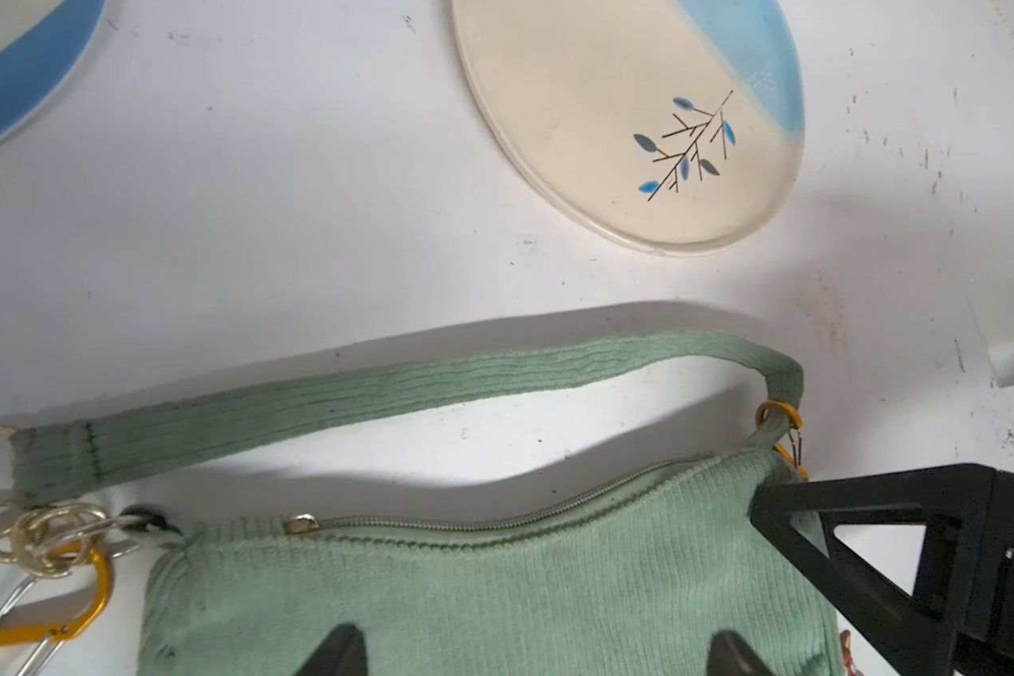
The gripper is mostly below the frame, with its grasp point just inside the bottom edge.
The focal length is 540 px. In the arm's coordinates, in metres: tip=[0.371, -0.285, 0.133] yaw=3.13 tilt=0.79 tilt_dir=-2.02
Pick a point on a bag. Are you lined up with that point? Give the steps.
Bag: at (537, 625)
Where the gripper would land, going straight down: (425, 569)
Error right in the image: about 0.042 m
Error up in the image: about -0.021 m
Image right, in the arm's axes = (cos(yaw), sin(yaw)) = (cos(3.13), sin(3.13)) = (-1.000, 0.012)
Image up, in the arm's axes = (-sin(yaw), cos(yaw)) = (-0.012, -1.000)
Move = error right * image right + error up * image up = 0.042 * (-1.000, 0.012) + (-0.021) * (-0.012, -1.000) = (-0.042, 0.022) m
New position = tip + move = (0.371, -0.285) + (-0.042, 0.022) = (0.329, -0.263) m
Distance to move = sqrt((-0.042)^2 + 0.022^2) = 0.047 m
Lined up (within 0.02 m)? 0.047 >= 0.02, so no
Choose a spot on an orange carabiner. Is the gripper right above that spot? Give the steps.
Orange carabiner: at (45, 634)
Where the gripper would land, going straight down: (425, 569)
Error right in the image: about -0.107 m
Error up in the image: about -0.013 m
Image right, in the arm's axes = (cos(yaw), sin(yaw)) = (cos(3.13), sin(3.13)) = (-1.000, 0.012)
Image up, in the arm's axes = (-sin(yaw), cos(yaw)) = (-0.012, -1.000)
Move = error right * image right + error up * image up = -0.107 * (-1.000, 0.012) + (-0.013) * (-0.012, -1.000) = (0.107, 0.012) m
New position = tip + move = (0.371, -0.285) + (0.107, 0.012) = (0.478, -0.273) m
Distance to move = sqrt(0.107^2 + 0.012^2) = 0.108 m
Lined up (within 0.02 m)? 0.108 >= 0.02, so no
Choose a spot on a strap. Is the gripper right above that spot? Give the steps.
Strap: at (77, 458)
Where the gripper would land, going straight down: (425, 569)
Error right in the image: about -0.105 m
Error up in the image: about 0.034 m
Image right, in the arm's axes = (cos(yaw), sin(yaw)) = (cos(3.13), sin(3.13)) = (-1.000, 0.012)
Image up, in the arm's axes = (-sin(yaw), cos(yaw)) = (-0.012, -1.000)
Move = error right * image right + error up * image up = -0.105 * (-1.000, 0.012) + 0.034 * (-0.012, -1.000) = (0.105, -0.035) m
New position = tip + move = (0.371, -0.285) + (0.105, -0.035) = (0.476, -0.320) m
Distance to move = sqrt(0.105^2 + (-0.035)^2) = 0.111 m
Lined up (within 0.02 m)? 0.111 >= 0.02, so no
